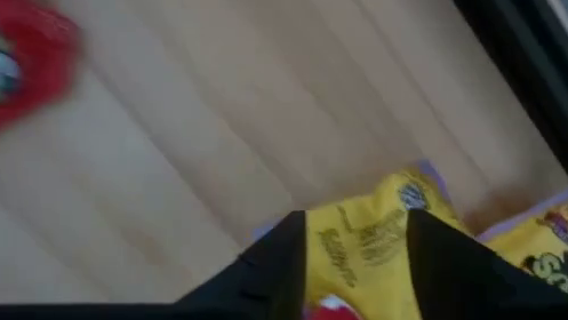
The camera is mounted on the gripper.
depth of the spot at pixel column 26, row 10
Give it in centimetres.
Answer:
About 12.5 cm.
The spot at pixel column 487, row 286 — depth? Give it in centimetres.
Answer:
Approximately 6.0 cm.
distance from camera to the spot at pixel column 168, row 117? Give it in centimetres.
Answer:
The depth is 14.3 cm.
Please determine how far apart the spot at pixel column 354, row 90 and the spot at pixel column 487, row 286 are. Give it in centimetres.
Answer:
That's roughly 10.0 cm.
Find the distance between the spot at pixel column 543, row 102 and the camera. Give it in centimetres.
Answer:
Depth: 14.4 cm.
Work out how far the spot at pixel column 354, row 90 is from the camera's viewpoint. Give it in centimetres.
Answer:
I'd estimate 14.7 cm.
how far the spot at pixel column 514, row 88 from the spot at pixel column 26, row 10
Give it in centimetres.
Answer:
It comes to 18.3 cm.
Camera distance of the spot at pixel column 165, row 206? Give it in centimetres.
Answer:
Around 14.5 cm.
